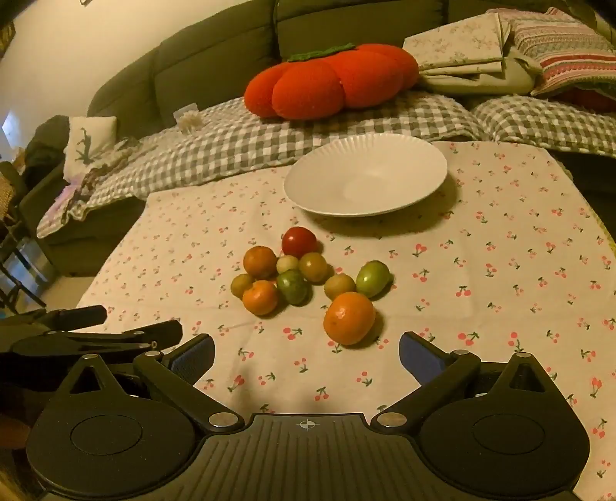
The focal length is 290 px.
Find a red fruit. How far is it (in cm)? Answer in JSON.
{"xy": [298, 241], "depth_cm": 30.8}
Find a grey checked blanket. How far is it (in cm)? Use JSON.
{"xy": [234, 143], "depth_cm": 51.5}
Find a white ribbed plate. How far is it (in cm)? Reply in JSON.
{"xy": [366, 174], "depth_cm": 39.7}
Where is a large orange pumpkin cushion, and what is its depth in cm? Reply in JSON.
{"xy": [313, 86], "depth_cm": 40.8}
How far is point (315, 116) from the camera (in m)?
0.447
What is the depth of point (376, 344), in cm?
22.4
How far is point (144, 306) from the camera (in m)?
0.339
